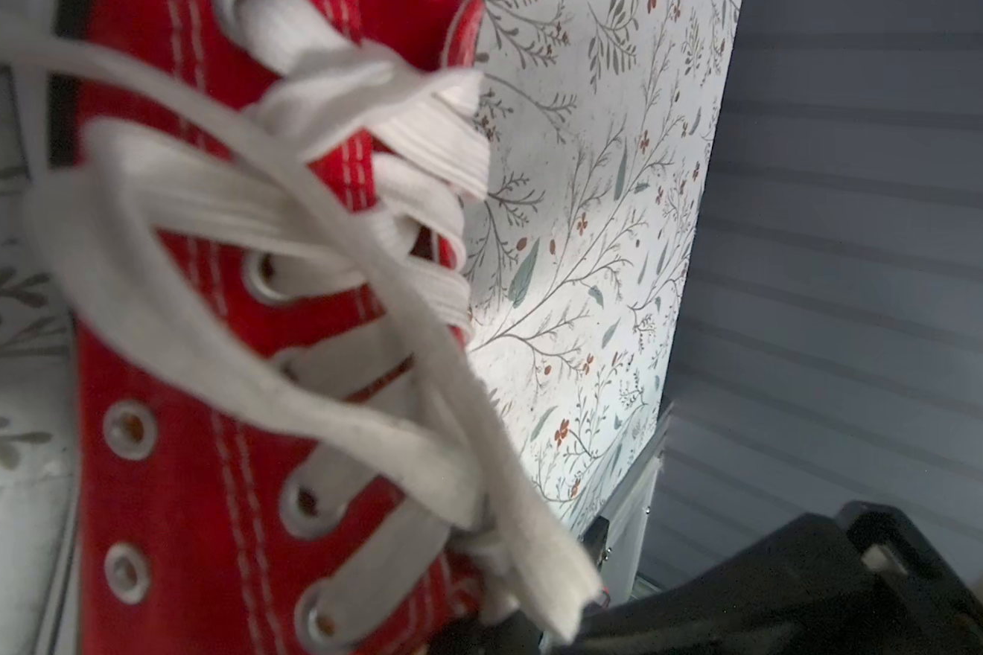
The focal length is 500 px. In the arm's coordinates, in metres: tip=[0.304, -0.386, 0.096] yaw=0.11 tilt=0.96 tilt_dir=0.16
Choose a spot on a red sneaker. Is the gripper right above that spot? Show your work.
Red sneaker: pixel (247, 237)
Spot straight below the gripper: (245, 428)
Error right in the image ≈ -0.018 m
Error up in the image ≈ 0.063 m
Image right, in the arm's axes = (cos(yaw), sin(yaw)) = (cos(0.11), sin(0.11)) = (0.994, 0.110)
Image up, in the arm's axes = (-sin(yaw), cos(yaw)) = (-0.110, 0.994)
Move = error right × image right + error up × image up = -0.018 × (0.994, 0.110) + 0.063 × (-0.110, 0.994) = (-0.025, 0.061) m
Goal = tip + move = (0.304, -0.386) + (-0.025, 0.061) = (0.279, -0.325) m
Distance to move = √((-0.025)² + 0.061²) = 0.066 m
Lined up (within 0.02 m)? 0.066 ≥ 0.02, so no
